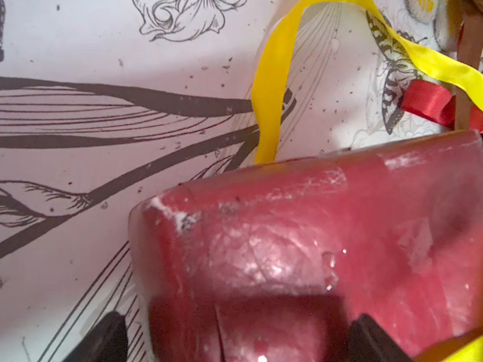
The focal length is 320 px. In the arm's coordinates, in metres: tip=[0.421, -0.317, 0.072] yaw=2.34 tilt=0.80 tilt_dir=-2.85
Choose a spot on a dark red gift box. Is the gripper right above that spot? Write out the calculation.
Dark red gift box: pixel (274, 250)
Spot straight below the gripper: (239, 331)
Error right in the picture ≈ 0.001 m
Error up in the picture ≈ 0.023 m
Picture right, in the arm's axes = (cos(yaw), sin(yaw)) = (cos(2.34), sin(2.34)) = (-0.696, 0.718)
Picture up, in the arm's axes = (-sin(yaw), cos(yaw)) = (-0.718, -0.696)
Move = error right × picture right + error up × picture up = 0.001 × (-0.696, 0.718) + 0.023 × (-0.718, -0.696) = (-0.017, -0.015) m
Target = tip + move = (0.421, -0.317) + (-0.017, -0.015) = (0.404, -0.332) m
Length of the move = √((-0.017)² + (-0.015)²) = 0.023 m
Lined up (within 0.02 m)? 0.023 ≥ 0.02, so no
